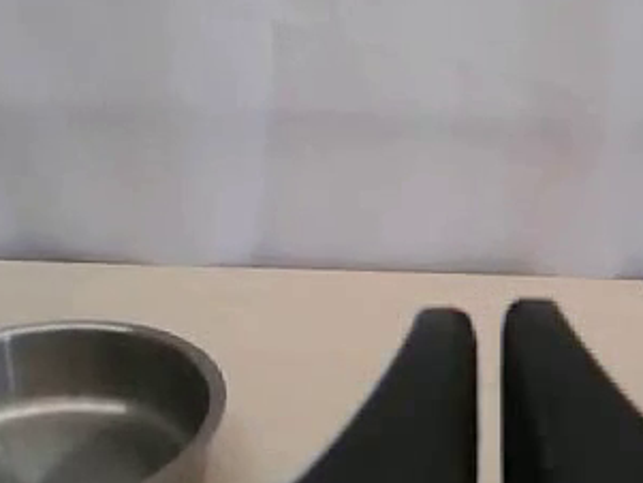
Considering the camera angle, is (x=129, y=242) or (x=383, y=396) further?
(x=129, y=242)

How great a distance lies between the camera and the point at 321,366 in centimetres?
63.5

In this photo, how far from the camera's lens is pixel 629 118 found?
0.683m

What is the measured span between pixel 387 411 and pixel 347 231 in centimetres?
65.4

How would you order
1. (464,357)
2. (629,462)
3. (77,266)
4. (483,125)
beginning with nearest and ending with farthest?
(629,462) → (464,357) → (483,125) → (77,266)

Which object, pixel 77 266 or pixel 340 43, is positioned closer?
pixel 340 43

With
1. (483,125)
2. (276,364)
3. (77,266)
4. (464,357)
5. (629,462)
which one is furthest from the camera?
(77,266)

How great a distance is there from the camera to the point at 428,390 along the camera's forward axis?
0.310 ft

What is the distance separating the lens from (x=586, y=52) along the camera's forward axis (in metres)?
0.666

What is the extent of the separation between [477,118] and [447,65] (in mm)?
43

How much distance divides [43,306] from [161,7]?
0.205 m

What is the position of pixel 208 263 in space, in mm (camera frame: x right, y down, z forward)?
(-79, 15, 765)

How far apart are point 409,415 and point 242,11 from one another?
0.615m

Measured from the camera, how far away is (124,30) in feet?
2.281

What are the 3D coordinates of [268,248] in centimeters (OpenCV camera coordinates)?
(-3.7, 0.5, 75.7)

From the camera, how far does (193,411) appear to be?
54.2cm

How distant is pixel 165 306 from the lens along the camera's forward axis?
709 millimetres

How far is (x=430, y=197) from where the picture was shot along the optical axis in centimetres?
72.7

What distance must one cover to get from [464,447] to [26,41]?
2.183 ft

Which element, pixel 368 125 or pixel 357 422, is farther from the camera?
pixel 368 125

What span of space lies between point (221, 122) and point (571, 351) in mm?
630

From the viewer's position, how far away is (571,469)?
0.080 meters

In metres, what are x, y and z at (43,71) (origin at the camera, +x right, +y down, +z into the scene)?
(-0.181, -0.113, 0.714)
